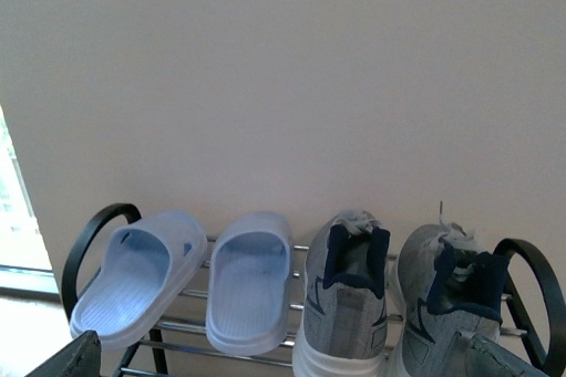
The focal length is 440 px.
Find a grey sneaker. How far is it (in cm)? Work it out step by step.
Position in the image: (339, 349)
Edge pixels: (304, 302), (385, 308)
Apparent size = √((385 - 304)² + (308 - 302)²) = 81 px
Actual size ≈ 7.1 cm
Depth = focal length × actual size / apparent size = 440 × 7.1 / 81 = 38.6 cm
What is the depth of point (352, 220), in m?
0.461
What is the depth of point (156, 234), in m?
0.457
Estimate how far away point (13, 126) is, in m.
0.617
